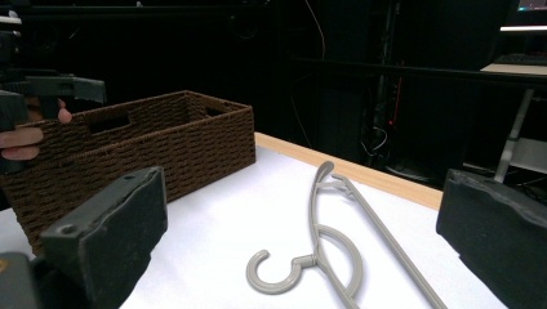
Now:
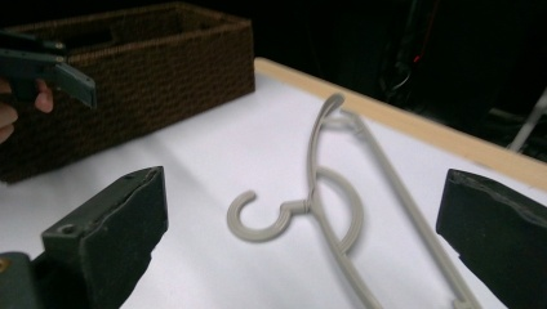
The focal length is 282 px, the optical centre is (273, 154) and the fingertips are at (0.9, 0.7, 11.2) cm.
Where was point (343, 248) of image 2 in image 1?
[349, 293]
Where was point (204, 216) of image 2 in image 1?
[225, 275]
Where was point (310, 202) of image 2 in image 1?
[316, 256]
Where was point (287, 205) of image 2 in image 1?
[297, 259]
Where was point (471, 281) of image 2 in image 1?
out of view
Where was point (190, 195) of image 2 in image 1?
[209, 257]
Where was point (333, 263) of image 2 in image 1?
[342, 307]
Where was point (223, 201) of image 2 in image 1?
[240, 261]
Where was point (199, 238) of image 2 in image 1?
[223, 294]
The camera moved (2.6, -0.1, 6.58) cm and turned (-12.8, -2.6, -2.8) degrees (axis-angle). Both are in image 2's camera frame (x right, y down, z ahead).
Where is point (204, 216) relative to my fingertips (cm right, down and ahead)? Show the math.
Same point in image 1: (225, 275)
Lens distortion: small
With the camera's turn undone = (225, 275) rotated by (12.8, 2.6, 2.8) degrees = (237, 203)
Parallax in x = 237 − 204 = 33 px
Pixels from centre = 237 − 273 = -36 px
Depth = (focal length × move right − pixels from centre × move ahead) ÷ parallax = (282 × 2.6 − (-36) × 6.58) ÷ 33 = (733.2 − (-236.88)) ÷ 33 = 970.08 ÷ 33 = 29.4 cm
Right of the camera = (x − centre x) × depth ÷ focal length = (204 − 273) × 29.4 ÷ 282 = -7.2 cm
Down from the camera = (y − centre y) × depth ÷ focal length = (216 − 154) × 29.4 ÷ 282 = 6.5 cm
Offset = (right, down, depth) − fingertips = (-7.2, 6.5, 29.4) − (0.9, 0.7, 11.2) = (-8.1, 5.8, 18.2) cm
Between the fingers? no
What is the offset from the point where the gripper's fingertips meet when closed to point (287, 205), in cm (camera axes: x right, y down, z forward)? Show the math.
Same point in image 1: (297, 259)
Lens distortion: small
With the camera's turn undone = (297, 259) rotated by (12.8, 2.6, 2.8) degrees = (305, 193)
Parallax in x = 305 − 287 = 18 px
Pixels from centre = 305 − 273 = 32 px
Depth = (focal length × move right − pixels from centre × move ahead) ÷ parallax = (282 × 2.6 − 32 × 6.58) ÷ 18 = (733.2 − 210.56) ÷ 18 = 522.64 ÷ 18 = 29.0 cm
Right of the camera = (x − centre x) × depth ÷ focal length = (287 − 273) × 29.0 ÷ 282 = 1.4 cm
Down from the camera = (y − centre y) × depth ÷ focal length = (205 − 154) × 29.0 ÷ 282 = 5.2 cm
Offset = (right, down, depth) − fingertips = (1.4, 5.2, 29.0) − (0.9, 0.7, 11.2) = (0.5, 4.5, 17.8) cm
Between the fingers? no
